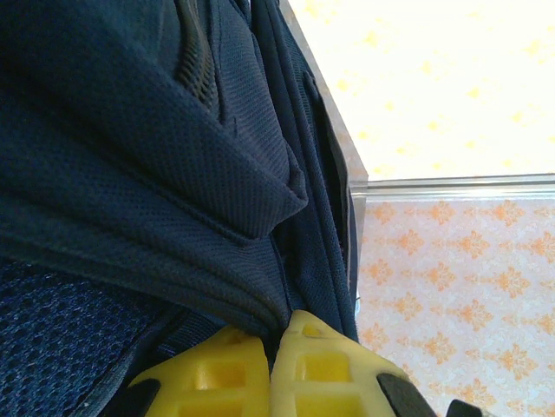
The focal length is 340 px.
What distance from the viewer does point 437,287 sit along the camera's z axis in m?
0.710

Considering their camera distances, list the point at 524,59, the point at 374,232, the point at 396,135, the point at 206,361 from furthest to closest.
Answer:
1. the point at 374,232
2. the point at 396,135
3. the point at 524,59
4. the point at 206,361

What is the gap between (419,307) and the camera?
0.710 meters

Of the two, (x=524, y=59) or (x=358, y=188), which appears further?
(x=358, y=188)

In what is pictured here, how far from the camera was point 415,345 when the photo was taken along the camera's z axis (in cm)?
68.7

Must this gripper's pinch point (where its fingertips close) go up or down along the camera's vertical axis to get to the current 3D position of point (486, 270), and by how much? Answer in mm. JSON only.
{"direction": "down", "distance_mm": 89}

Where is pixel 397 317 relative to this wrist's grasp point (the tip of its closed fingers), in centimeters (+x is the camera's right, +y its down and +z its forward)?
(26.2, 19.4, 62.5)

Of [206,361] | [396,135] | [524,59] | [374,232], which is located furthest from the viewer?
[374,232]

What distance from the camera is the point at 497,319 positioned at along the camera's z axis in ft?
2.125

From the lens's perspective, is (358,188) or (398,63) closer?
(398,63)

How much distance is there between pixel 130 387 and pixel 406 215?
799mm

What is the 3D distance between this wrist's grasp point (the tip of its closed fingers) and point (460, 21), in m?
0.478

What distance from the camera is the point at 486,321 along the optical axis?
655 mm

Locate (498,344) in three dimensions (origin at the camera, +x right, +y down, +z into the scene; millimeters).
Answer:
(423, 253, 634)

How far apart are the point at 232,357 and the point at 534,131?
0.689m

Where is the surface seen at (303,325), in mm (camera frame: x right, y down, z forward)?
(8, 28, 84)

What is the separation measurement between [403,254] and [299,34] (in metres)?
0.519

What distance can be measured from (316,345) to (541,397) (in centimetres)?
74.5

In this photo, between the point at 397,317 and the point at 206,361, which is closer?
the point at 206,361

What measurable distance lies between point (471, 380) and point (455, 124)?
0.472 metres

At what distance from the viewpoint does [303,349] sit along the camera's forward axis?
2.83 inches

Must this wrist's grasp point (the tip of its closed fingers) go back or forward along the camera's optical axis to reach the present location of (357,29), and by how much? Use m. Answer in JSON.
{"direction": "forward", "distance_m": 0.358}

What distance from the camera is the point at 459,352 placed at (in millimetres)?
654

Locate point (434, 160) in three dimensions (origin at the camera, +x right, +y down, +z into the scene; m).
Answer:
(0.330, -0.101, 0.698)

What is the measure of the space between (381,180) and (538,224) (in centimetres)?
31.9

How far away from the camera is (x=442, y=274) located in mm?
713

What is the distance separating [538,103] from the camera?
51.4 cm
